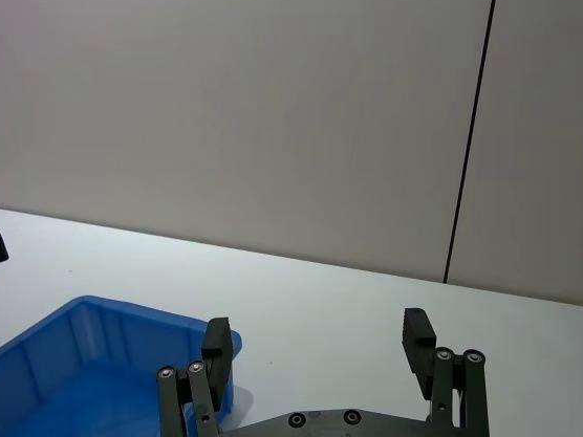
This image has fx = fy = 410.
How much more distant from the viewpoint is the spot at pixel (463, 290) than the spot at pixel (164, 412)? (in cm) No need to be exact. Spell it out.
Forty-one centimetres

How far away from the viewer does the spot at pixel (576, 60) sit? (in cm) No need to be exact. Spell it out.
Forty-two centimetres

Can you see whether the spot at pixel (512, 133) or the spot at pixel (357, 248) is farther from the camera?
The spot at pixel (357, 248)

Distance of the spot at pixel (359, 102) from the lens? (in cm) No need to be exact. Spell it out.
Fifty-one centimetres

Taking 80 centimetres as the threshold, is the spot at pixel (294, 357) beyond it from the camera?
No

